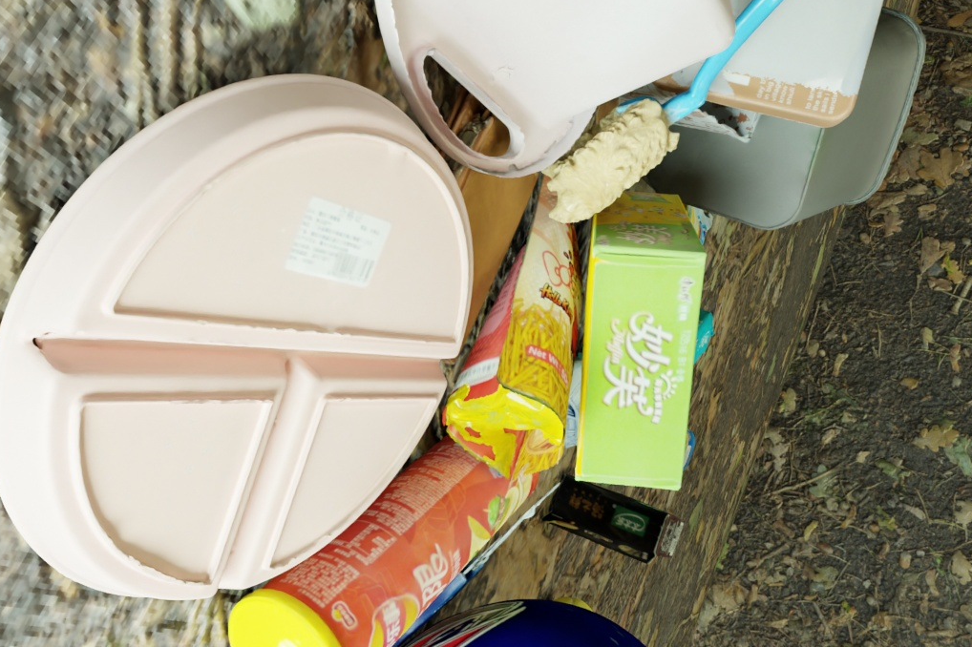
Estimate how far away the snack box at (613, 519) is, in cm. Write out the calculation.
Endpoints: (551, 496), (676, 547)
Real size ~ 13.4 cm
Size in the image = sqrt((676 - 551)**2 + (547 - 496)**2) = 135 px
Focal length ~ 880 px
Distance from the camera = focal length * real size / size in the image = 880 * 13.4 / 135 = 87.3 cm
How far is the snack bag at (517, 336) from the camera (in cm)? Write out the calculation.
Endpoints: (574, 230), (473, 456)
Real size ~ 16.1 cm
Size in the image = sqrt((574 - 473)**2 + (456 - 230)**2) = 248 px
Distance from the camera = focal length * real size / size in the image = 880 * 16.1 / 248 = 57.1 cm
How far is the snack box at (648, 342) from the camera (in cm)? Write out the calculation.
Endpoints: (652, 192), (623, 485)
Real size ~ 20.9 cm
Size in the image = sqrt((652 - 623)**2 + (485 - 192)**2) = 294 px
Distance from the camera = focal length * real size / size in the image = 880 * 20.9 / 294 = 62.6 cm
